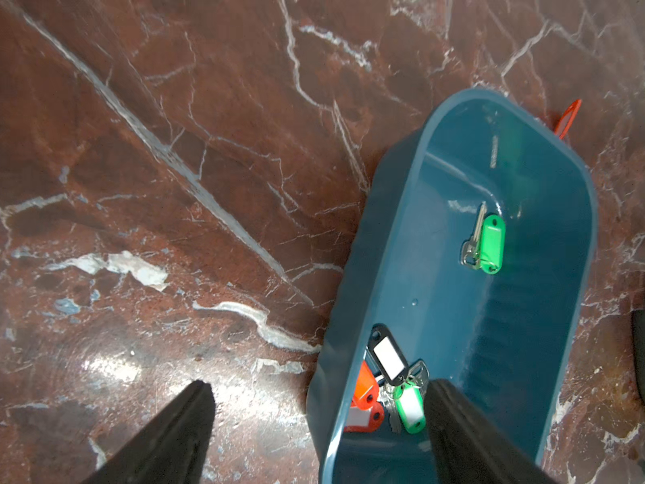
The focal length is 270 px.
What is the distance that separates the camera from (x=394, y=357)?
0.689ft

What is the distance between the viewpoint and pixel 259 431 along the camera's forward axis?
182 millimetres

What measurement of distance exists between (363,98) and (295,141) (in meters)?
0.06

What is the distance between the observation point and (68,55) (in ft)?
0.45

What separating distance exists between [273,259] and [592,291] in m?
0.37

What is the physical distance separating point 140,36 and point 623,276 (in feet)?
1.72

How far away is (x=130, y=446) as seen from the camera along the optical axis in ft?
0.22

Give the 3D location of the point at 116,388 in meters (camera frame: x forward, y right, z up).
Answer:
(0.151, -0.116, -0.077)

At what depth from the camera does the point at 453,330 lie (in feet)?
0.77

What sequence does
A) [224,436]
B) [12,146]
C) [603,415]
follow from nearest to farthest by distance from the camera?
[12,146] < [224,436] < [603,415]

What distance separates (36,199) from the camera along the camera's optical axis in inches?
5.29

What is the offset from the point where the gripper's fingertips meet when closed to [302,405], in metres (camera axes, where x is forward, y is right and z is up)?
(0.097, -0.013, -0.059)

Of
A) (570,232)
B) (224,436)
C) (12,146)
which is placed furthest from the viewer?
(570,232)

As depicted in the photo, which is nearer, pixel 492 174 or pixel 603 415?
pixel 492 174

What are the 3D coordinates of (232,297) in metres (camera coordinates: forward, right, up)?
(0.171, -0.057, -0.033)

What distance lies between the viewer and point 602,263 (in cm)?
31.9

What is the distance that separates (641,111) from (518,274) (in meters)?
0.29

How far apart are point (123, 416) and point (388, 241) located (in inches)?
6.85

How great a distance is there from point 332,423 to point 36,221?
0.17m

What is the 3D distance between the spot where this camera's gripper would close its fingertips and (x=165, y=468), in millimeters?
47

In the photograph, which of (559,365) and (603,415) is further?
(603,415)

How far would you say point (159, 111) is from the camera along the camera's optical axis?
151 mm

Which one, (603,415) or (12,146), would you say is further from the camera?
(603,415)

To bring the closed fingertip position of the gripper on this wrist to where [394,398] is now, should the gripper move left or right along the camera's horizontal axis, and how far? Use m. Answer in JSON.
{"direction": "right", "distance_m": 0.058}

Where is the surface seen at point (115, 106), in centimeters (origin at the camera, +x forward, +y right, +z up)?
(14.4, -11.1, 6.8)

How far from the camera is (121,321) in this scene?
150 millimetres

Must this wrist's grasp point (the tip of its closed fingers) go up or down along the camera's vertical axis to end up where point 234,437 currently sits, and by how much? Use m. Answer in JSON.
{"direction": "down", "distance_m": 0.069}
